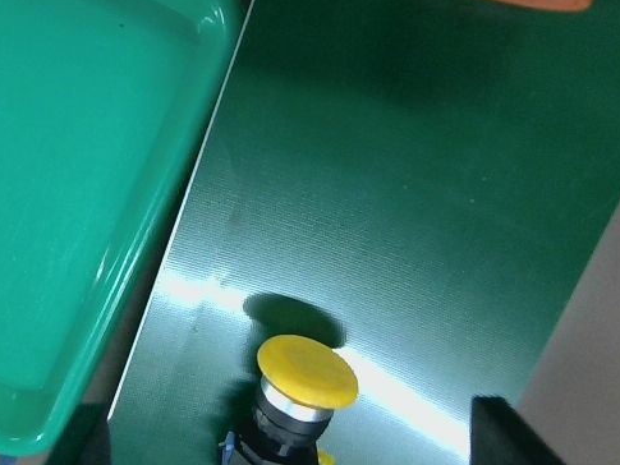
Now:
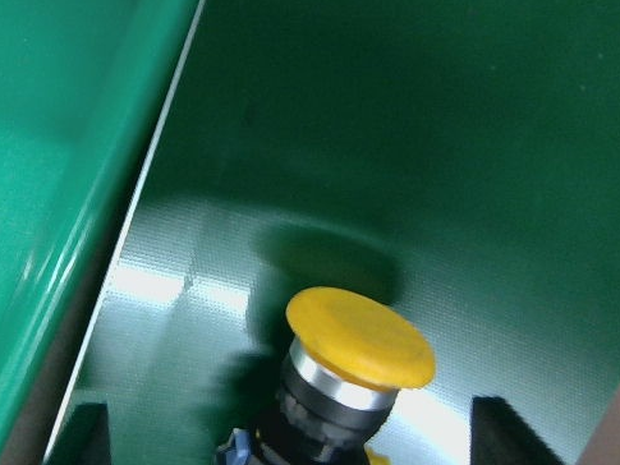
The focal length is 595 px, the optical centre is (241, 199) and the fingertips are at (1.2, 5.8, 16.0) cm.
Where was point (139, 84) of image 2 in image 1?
[191, 118]
